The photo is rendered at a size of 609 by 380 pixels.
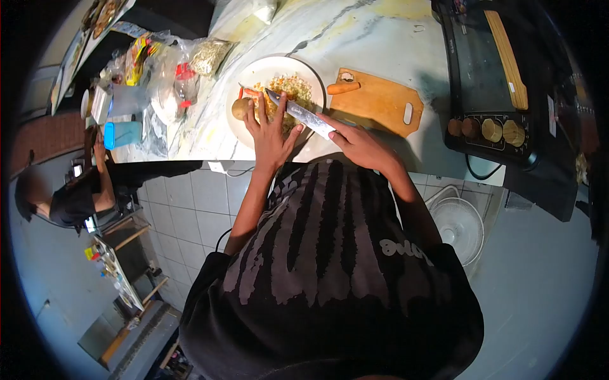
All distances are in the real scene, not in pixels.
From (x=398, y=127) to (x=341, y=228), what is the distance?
12.78 inches

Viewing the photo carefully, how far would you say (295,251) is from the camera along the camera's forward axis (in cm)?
21.6

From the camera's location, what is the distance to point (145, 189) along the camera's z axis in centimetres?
173.6

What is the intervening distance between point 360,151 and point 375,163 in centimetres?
3.2

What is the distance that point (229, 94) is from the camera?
44.8 cm

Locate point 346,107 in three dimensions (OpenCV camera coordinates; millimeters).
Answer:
(93, -211, 425)

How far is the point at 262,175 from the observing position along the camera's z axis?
0.42 metres

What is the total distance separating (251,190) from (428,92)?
519mm

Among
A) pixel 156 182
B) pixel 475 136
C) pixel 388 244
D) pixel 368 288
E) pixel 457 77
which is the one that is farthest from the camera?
pixel 156 182

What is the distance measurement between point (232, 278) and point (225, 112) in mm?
444

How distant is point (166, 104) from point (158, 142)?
16.8 cm

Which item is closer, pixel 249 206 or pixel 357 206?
pixel 357 206

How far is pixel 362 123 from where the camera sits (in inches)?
17.14

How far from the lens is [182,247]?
1.92 meters

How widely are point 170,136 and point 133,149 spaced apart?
0.27 metres

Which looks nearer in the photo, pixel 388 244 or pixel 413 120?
pixel 388 244

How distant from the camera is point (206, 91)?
460mm

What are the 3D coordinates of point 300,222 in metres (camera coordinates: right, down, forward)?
(-0.009, 0.035, 0.259)

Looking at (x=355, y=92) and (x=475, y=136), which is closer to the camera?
(x=475, y=136)

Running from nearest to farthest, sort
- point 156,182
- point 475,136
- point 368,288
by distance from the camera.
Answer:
1. point 368,288
2. point 475,136
3. point 156,182

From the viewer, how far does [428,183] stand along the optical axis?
1299mm

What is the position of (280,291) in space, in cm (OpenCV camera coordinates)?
(-2.6, 9.4, 17.5)

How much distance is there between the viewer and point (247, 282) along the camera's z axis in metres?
0.19
